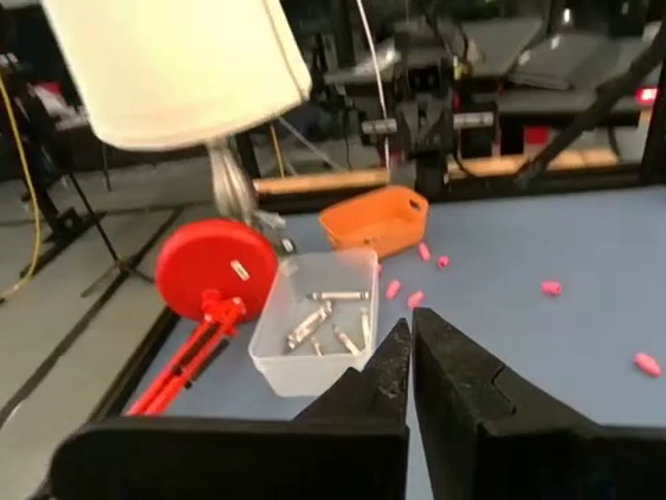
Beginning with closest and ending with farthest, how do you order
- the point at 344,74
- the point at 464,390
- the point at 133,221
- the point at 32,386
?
the point at 464,390 < the point at 344,74 < the point at 32,386 < the point at 133,221

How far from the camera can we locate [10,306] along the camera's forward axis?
232.3 centimetres

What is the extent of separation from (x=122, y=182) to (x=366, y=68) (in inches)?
116.94

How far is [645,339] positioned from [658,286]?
0.10m

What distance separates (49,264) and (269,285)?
2.58 m

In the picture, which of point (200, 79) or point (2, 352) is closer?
point (200, 79)

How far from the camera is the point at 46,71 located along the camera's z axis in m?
2.81

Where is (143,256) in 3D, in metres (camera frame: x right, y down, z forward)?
(-1.030, 0.034, 2.502)

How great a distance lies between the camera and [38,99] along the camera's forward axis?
2.10 m

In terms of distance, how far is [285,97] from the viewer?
0.48m

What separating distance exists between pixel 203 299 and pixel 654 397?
49.0cm

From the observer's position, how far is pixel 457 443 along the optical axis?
0.07 metres

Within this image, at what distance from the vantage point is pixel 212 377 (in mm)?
526

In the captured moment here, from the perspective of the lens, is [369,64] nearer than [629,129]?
No

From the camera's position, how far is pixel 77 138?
2.17m

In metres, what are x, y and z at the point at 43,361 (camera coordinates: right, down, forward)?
(-1.190, 0.461, 1.895)

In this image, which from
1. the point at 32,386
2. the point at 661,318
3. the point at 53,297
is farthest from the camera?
the point at 53,297

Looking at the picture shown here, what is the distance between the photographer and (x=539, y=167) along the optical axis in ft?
2.38

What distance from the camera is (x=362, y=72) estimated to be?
3.695 ft

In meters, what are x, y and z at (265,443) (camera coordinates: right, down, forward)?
(-0.005, 0.015, 0.034)

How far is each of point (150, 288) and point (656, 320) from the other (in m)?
2.16

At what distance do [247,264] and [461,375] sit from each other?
49.4cm
